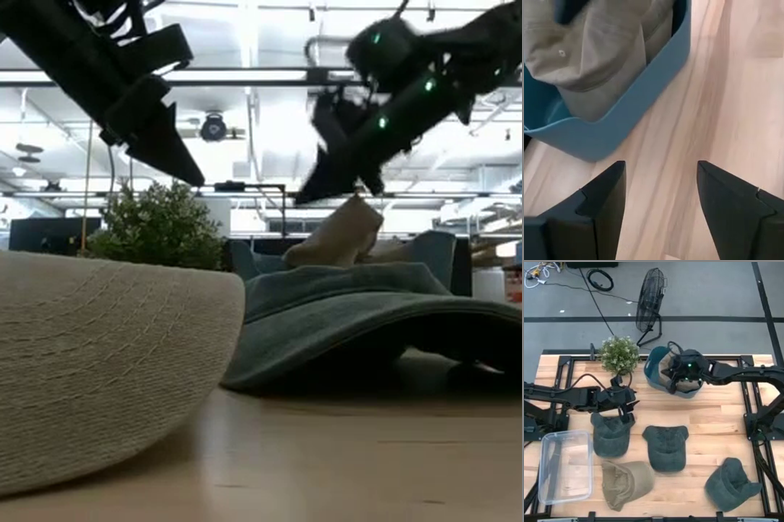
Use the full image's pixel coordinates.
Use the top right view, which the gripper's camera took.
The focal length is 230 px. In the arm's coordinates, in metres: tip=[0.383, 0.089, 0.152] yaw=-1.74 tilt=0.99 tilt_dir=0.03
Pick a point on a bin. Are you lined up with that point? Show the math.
Bin: pixel (588, 130)
Spot straight below the gripper: (698, 237)
Gap right in the image ≈ -0.089 m
Gap up in the image ≈ 0.092 m
Image right, in the arm's axes = (cos(yaw), sin(yaw)) = (cos(-1.74), sin(-1.74)) = (-0.168, -0.986)
Image up, in the arm's axes = (-sin(yaw), cos(yaw)) = (0.986, -0.168)
Move = gap right × image right + gap up × image up = -0.089 × (-0.168, -0.986) + 0.092 × (0.986, -0.168) = (0.106, 0.072) m
Target = tip + move = (0.383, 0.089) + (0.106, 0.072) = (0.489, 0.161) m
Distance to move = √(0.106² + 0.072²) = 0.128 m
Lined up (within 0.02 m)? 0.128 ≥ 0.02, so no
